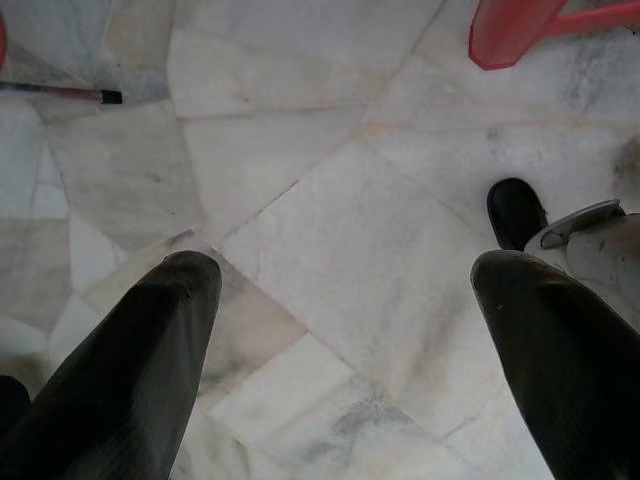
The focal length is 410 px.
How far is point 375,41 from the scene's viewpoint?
0.616m

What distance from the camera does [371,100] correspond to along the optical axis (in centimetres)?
63.4

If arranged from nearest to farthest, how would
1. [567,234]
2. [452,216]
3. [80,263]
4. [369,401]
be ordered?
[567,234]
[452,216]
[369,401]
[80,263]

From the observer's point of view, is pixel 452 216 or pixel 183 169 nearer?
pixel 452 216

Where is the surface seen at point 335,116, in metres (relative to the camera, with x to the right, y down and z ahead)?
(0.018, -0.197, 0.653)

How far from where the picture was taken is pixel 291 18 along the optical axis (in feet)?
2.110

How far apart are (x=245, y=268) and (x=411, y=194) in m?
0.325

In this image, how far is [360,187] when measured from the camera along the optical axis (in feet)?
2.174

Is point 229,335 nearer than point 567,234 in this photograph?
No

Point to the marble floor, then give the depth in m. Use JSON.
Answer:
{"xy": [330, 150], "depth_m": 0.664}

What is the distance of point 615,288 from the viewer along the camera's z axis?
0.219 metres

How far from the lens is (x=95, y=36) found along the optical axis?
752 mm

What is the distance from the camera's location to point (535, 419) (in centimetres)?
7.6

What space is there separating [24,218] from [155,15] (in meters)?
0.539

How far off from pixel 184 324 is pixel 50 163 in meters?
0.957

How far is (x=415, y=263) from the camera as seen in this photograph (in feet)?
2.177

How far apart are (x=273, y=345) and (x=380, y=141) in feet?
1.367

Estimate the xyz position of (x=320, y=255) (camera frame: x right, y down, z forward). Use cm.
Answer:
(-0.7, 2.8, 70.3)
